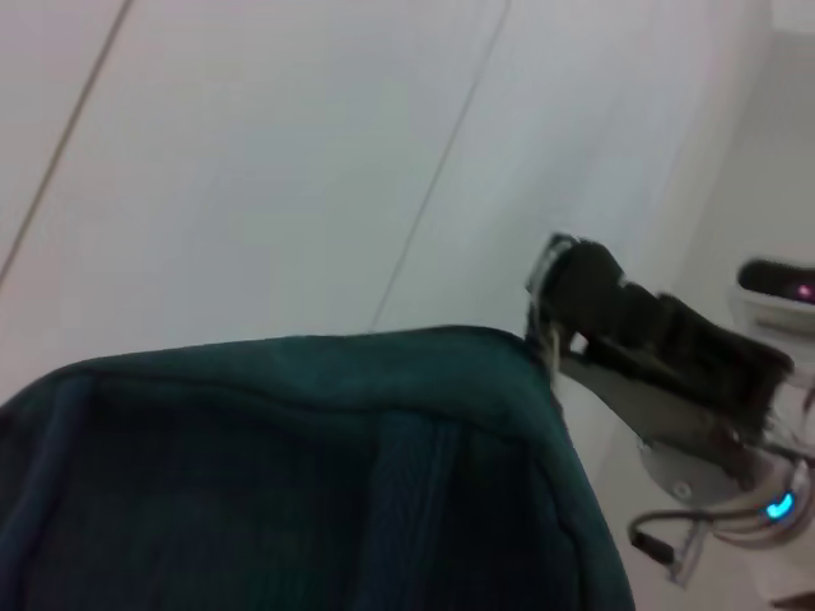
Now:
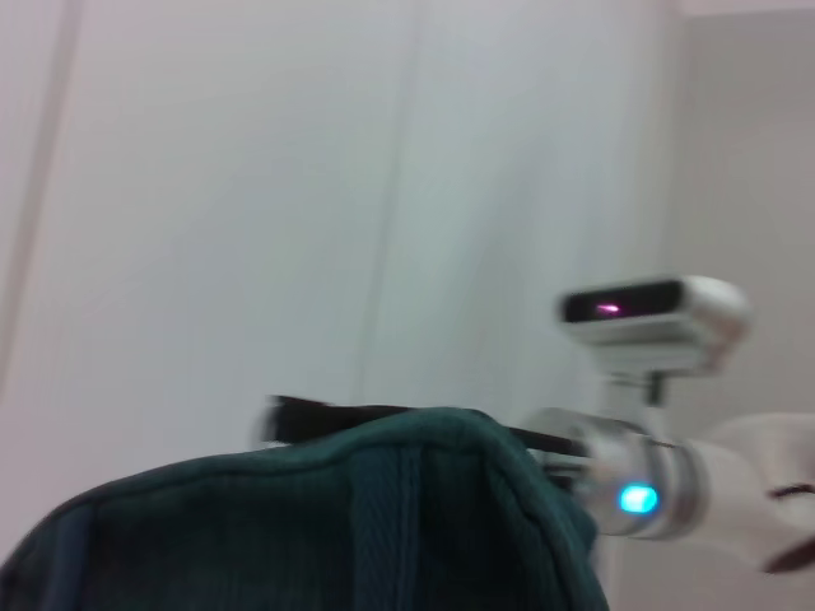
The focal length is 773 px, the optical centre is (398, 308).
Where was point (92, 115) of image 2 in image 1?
out of view
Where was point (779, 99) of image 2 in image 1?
out of view
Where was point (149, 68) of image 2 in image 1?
out of view
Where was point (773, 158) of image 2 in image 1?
out of view
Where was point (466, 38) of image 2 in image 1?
out of view
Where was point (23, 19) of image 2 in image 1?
out of view
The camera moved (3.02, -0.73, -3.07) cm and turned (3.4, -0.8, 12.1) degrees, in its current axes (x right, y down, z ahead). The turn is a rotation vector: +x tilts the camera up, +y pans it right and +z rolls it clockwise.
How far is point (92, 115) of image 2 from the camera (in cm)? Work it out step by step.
Same point in image 1: out of view, so can't triangulate
Depth ~ 42.8 cm
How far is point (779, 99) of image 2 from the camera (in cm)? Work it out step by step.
Same point in image 1: out of view, so can't triangulate
Depth ~ 113.9 cm
